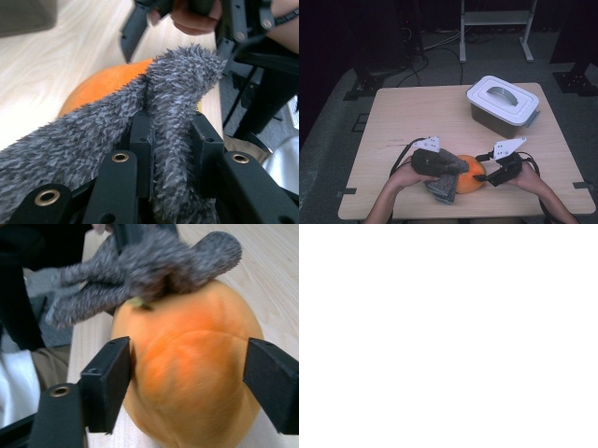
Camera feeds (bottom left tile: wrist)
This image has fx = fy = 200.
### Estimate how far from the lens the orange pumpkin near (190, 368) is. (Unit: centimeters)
10.4

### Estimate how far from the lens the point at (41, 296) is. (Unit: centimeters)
140.1

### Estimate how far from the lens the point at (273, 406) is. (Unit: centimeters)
7.2

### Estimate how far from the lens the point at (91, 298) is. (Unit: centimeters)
14.4

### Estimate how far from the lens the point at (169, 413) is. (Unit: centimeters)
10.6

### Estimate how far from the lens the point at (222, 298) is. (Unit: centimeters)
12.6

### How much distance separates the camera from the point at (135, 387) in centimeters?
9.7

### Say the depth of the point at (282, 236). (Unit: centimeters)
36.4

